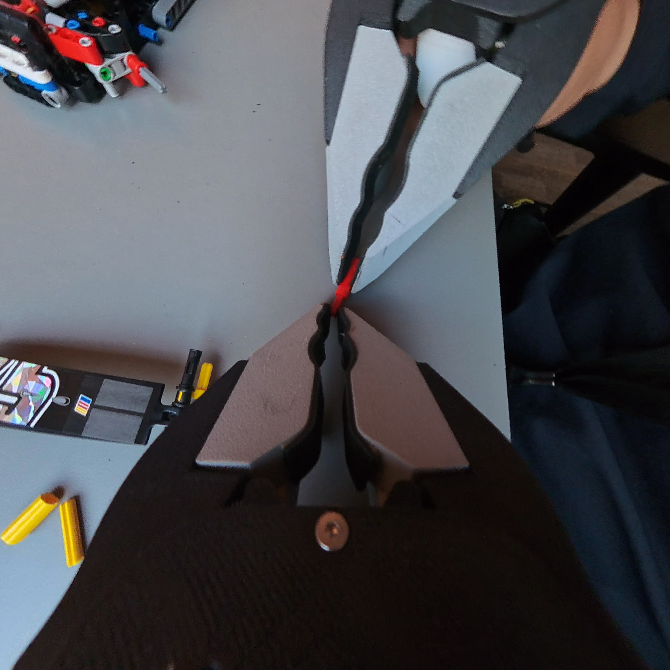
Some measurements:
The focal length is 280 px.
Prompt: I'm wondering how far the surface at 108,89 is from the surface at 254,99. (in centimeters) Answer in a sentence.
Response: The real-world distance between the surface at 254,99 and the surface at 108,89 is approximately 7.8 centimeters.

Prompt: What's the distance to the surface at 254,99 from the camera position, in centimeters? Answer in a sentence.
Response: The estimated depth of the surface at 254,99 from the camera is 17.7 centimeters.

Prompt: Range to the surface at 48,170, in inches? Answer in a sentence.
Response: The range from the camera to the surface at 48,170 is 5.7 inches.

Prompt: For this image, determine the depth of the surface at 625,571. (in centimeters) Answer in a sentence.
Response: In this image, the depth of the surface at 625,571 is roughly 14.5 centimeters.

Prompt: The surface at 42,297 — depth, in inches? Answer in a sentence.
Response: The surface at 42,297 is at a depth of 5.2 inches.

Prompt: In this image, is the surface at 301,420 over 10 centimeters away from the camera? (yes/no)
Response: No

